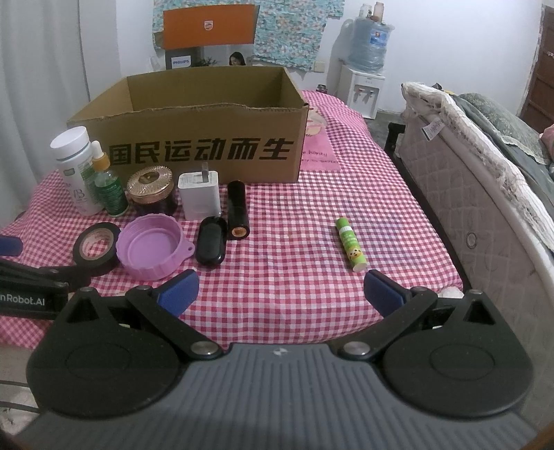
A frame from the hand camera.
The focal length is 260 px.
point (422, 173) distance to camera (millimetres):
719
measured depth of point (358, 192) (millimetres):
356
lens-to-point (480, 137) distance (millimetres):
456
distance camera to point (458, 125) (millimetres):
502
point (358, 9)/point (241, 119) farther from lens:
point (358, 9)
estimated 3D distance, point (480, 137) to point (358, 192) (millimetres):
405
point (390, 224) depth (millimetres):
316
